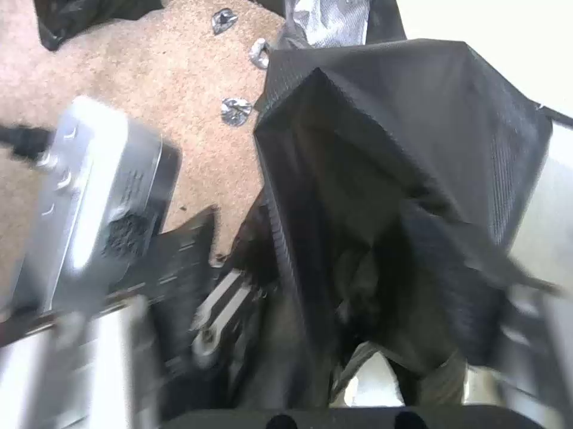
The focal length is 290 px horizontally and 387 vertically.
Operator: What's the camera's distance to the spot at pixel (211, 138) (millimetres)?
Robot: 564 millimetres
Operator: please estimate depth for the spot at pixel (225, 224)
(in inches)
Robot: 19.8 inches
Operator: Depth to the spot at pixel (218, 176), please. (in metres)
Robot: 0.537 metres
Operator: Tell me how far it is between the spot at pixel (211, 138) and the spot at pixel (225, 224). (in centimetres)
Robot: 14.5 centimetres
